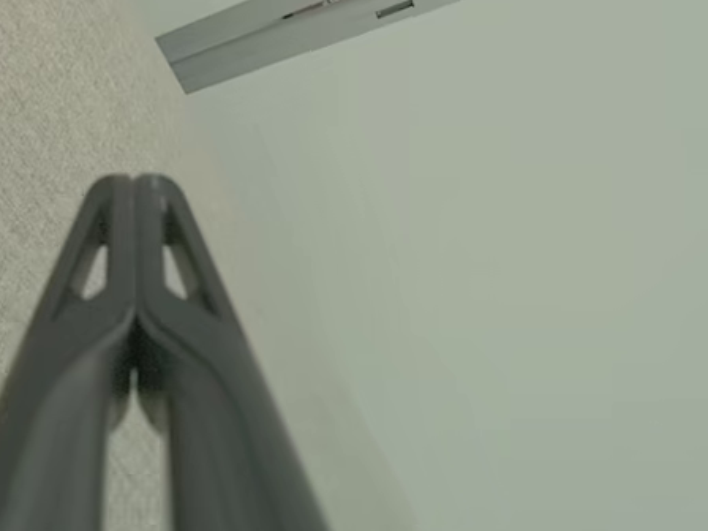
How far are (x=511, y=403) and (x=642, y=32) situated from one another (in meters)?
0.530

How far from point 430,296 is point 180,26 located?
457mm

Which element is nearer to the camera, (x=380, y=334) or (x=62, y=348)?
(x=62, y=348)

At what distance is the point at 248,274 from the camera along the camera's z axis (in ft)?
1.522

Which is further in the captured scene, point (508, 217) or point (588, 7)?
point (508, 217)

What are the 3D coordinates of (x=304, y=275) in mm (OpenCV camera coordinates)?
(-59, 12, 975)

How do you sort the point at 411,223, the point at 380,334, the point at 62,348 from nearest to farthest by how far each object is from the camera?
the point at 62,348 < the point at 411,223 < the point at 380,334

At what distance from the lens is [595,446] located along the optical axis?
3.967 ft

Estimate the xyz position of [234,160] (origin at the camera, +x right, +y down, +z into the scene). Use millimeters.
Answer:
(-127, -116, 862)

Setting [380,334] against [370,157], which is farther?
[380,334]

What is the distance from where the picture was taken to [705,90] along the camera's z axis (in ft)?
2.781

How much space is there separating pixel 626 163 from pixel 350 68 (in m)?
0.303

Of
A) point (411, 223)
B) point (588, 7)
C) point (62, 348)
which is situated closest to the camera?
point (62, 348)

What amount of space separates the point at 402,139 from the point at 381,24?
0.450 ft

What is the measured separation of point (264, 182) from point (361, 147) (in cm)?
11.3

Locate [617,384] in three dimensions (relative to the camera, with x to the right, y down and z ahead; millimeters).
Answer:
(314, 142, 1129)

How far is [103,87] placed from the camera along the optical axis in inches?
12.91

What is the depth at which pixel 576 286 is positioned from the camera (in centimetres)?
101.1

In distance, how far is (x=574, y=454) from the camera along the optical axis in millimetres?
1219

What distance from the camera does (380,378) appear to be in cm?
110.8

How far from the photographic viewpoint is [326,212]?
3.017 feet

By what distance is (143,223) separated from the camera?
85 mm

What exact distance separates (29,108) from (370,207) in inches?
26.28
